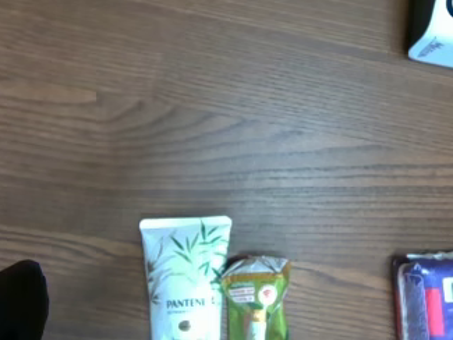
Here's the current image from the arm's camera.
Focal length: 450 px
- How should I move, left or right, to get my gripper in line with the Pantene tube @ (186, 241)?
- left
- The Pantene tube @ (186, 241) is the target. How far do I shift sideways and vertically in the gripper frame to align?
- left: 0.076 m / down: 0.180 m
